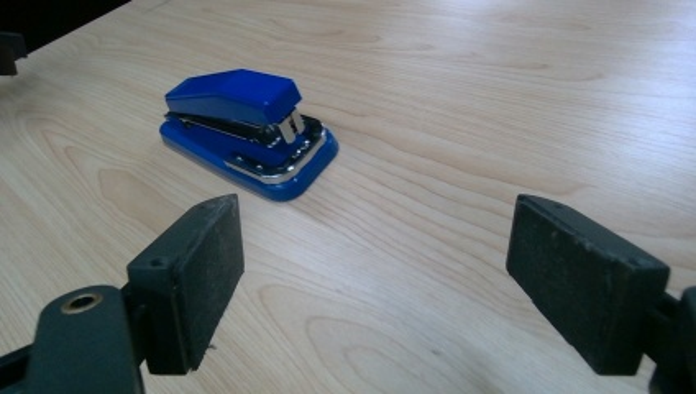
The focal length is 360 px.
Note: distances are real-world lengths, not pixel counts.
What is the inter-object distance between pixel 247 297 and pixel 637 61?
10.75 inches

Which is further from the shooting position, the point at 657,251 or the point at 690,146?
the point at 690,146

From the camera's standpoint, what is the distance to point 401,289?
15.6 cm

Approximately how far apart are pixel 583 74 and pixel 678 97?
0.162 ft

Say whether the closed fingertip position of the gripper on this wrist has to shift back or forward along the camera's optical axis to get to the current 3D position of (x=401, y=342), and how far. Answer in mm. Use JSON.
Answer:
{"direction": "forward", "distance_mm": 30}

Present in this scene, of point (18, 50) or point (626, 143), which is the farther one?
point (18, 50)

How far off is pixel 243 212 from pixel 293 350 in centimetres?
8.7

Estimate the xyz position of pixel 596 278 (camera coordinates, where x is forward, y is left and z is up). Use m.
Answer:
(0.070, -0.049, -0.016)

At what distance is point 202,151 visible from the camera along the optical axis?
9.00 inches

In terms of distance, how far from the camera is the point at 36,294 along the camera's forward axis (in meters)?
0.195

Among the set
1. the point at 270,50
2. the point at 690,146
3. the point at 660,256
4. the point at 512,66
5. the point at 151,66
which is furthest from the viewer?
the point at 151,66

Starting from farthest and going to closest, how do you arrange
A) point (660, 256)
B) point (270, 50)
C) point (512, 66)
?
point (270, 50), point (512, 66), point (660, 256)

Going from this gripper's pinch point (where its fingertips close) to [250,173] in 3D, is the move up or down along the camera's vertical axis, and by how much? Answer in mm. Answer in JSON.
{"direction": "up", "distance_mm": 22}

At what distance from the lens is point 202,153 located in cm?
22.9

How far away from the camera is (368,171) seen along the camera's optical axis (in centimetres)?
20.6

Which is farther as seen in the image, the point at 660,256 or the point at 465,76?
the point at 465,76

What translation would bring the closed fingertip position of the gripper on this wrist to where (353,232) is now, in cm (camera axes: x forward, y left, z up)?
(6.9, 0.5, -0.9)

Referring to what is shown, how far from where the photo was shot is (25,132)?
317 mm

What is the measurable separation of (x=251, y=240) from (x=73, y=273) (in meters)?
0.106

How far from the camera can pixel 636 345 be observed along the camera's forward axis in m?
0.067

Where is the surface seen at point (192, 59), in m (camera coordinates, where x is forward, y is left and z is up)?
(0.347, 0.150, 0.135)

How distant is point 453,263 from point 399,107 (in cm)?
12.0

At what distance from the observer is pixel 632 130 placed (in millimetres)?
190

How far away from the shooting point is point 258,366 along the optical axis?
14.7 centimetres

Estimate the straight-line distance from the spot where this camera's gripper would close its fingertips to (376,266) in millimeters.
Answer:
59

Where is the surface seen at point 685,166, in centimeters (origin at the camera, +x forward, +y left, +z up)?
(17.0, -16.3, 1.5)
